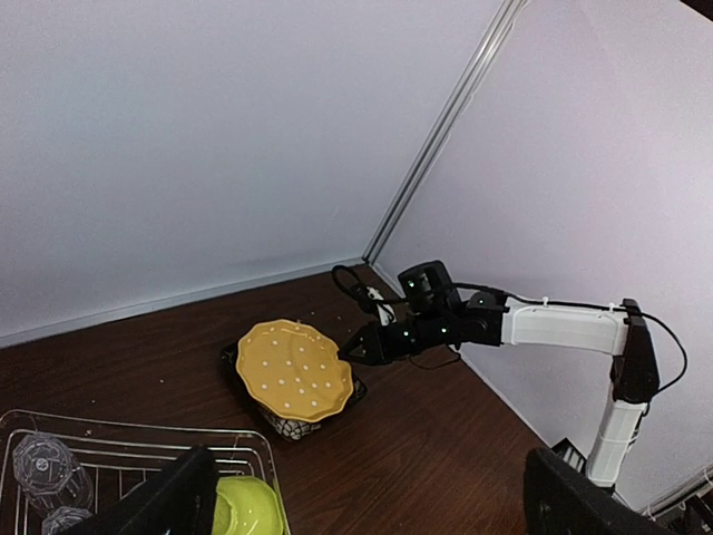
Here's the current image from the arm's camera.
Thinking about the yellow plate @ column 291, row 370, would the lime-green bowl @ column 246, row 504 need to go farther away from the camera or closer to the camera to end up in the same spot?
farther
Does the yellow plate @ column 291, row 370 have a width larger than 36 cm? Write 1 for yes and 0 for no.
0
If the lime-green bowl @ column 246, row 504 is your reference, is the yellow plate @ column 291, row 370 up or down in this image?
up
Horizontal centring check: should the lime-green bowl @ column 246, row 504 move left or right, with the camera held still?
right
